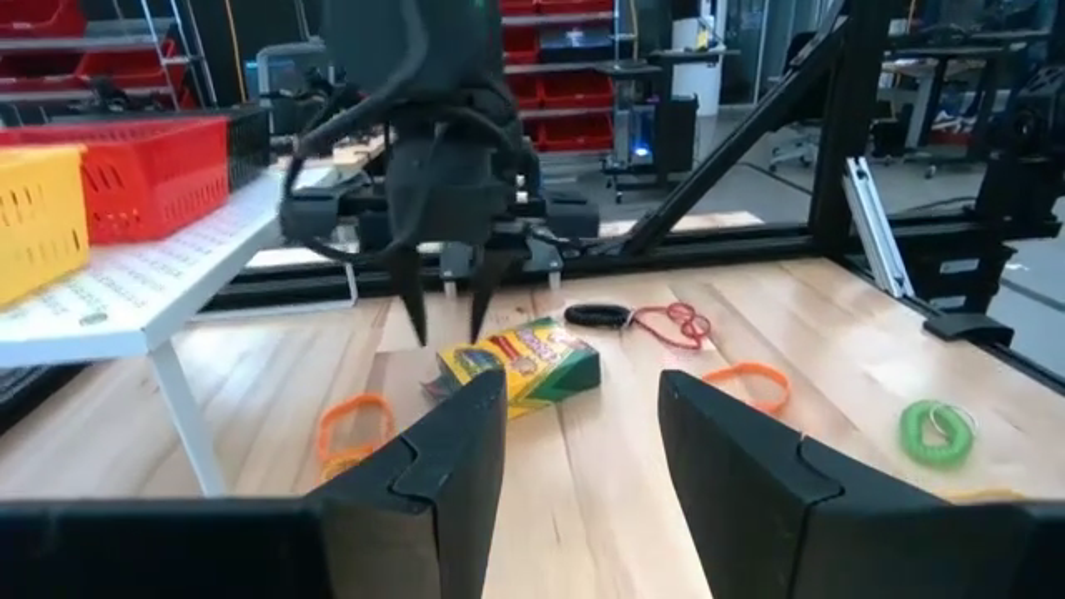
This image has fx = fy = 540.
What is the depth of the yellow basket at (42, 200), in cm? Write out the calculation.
True size ≈ 6.2 cm
Edges: (44, 148), (44, 285)
Size in the image = 285 − 148 = 137 px
Depth = focal length × true size ÷ size in the image = 540 × 6.2 ÷ 137 = 24.4 cm
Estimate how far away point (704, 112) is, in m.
3.830
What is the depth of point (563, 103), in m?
3.587
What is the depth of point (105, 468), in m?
0.338
